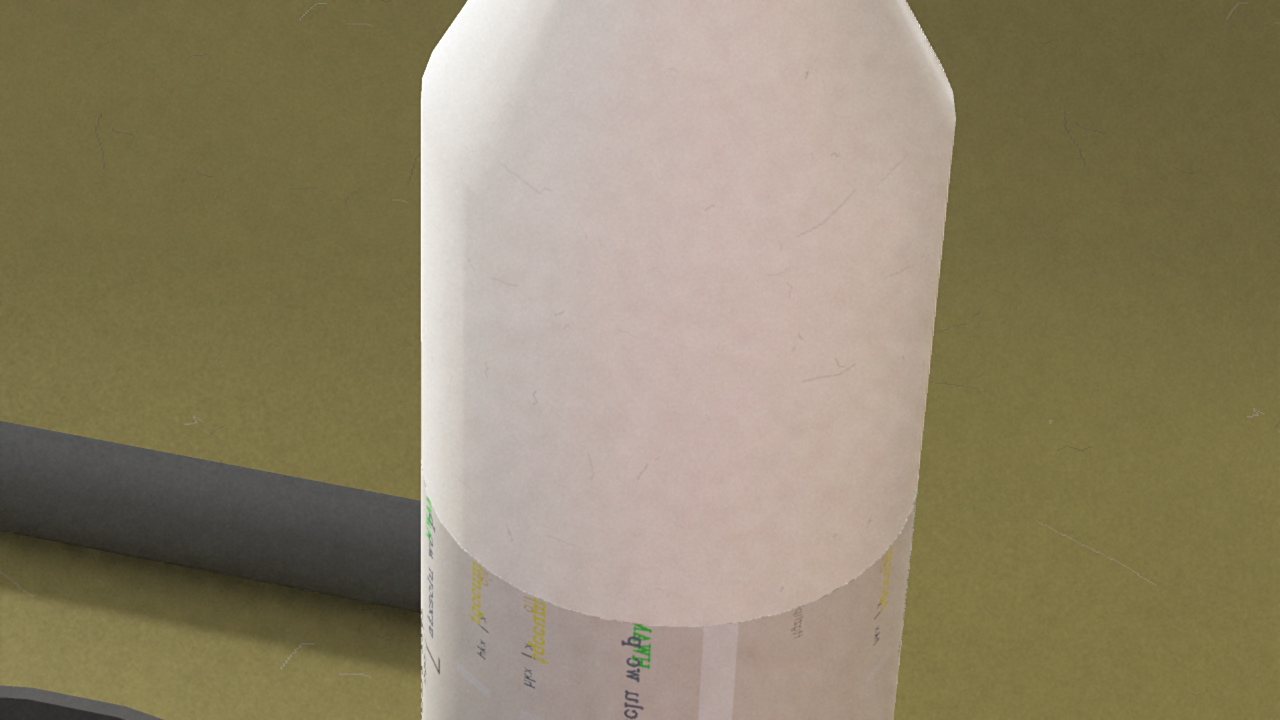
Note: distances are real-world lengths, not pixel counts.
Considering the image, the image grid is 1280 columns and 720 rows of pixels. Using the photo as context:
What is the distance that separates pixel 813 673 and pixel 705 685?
0.021 metres

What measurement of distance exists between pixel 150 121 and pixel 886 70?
44.7 cm

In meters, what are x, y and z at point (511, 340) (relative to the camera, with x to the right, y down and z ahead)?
(-0.021, -0.003, 0.623)

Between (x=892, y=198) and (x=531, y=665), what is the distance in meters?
0.111

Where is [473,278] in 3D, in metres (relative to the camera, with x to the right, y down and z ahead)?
(-0.027, -0.013, 0.623)

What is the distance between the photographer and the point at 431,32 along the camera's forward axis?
1.062m

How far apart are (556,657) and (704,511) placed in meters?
0.045

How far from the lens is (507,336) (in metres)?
0.623

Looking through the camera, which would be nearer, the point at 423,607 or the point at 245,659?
the point at 423,607

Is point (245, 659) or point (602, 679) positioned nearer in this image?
point (602, 679)

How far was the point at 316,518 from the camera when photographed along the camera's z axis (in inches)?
34.16

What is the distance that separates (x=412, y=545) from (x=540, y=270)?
0.262m

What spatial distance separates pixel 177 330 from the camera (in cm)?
95.7

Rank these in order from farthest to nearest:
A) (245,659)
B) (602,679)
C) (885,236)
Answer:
(245,659) → (602,679) → (885,236)

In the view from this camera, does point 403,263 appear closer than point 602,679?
No

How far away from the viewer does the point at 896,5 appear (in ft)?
2.031

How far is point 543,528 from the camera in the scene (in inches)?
25.32

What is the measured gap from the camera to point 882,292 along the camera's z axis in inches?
24.45

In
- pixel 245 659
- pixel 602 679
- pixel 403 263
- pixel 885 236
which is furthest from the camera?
pixel 403 263

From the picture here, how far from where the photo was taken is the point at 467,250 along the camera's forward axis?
0.621 metres

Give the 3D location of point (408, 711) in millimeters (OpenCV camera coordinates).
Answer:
(-51, 78, 855)

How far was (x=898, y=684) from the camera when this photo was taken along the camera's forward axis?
2.845ft

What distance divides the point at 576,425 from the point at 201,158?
1.333ft
